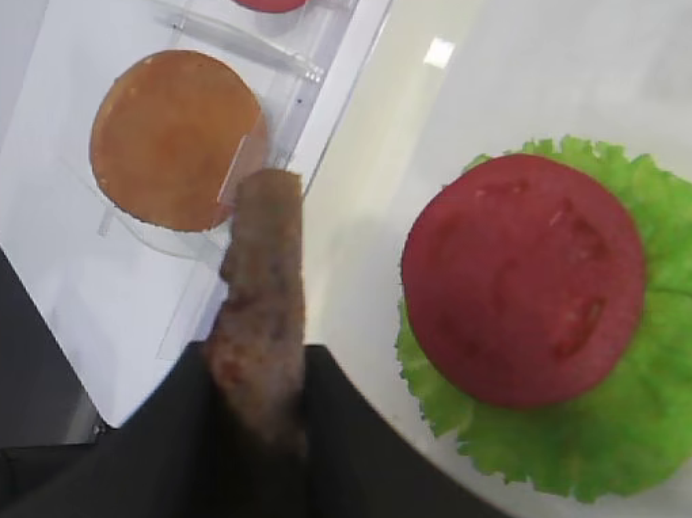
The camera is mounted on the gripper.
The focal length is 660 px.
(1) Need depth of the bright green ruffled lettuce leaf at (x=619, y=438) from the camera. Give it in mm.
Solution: 197 mm
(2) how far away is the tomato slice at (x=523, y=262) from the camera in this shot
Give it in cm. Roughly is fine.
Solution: 22 cm
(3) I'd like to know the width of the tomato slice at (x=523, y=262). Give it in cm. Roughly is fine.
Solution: 8 cm
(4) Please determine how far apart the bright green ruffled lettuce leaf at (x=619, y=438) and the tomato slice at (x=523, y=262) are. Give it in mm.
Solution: 59 mm
